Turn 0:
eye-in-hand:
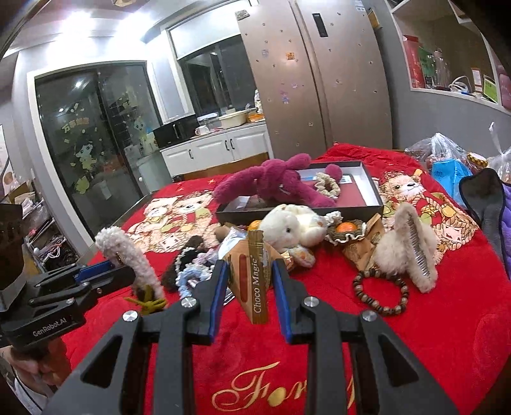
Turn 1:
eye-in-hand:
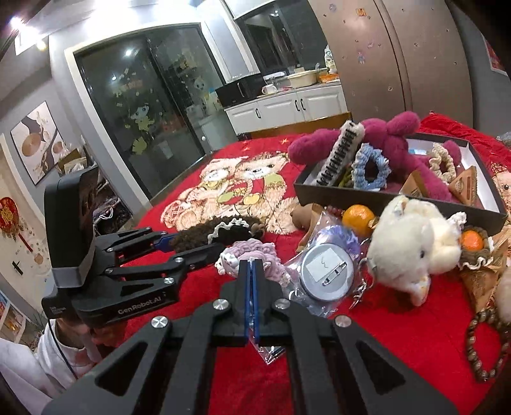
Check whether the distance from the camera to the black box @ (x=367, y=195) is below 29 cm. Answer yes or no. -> Yes
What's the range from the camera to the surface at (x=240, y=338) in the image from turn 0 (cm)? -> Somewhere near 19.5 cm.
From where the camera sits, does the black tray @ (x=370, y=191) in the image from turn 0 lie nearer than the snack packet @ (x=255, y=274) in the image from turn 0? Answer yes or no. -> No
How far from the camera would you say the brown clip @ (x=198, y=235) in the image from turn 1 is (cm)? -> Estimated at 19.2 cm.
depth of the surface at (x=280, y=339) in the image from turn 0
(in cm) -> It's 18.4 cm away.
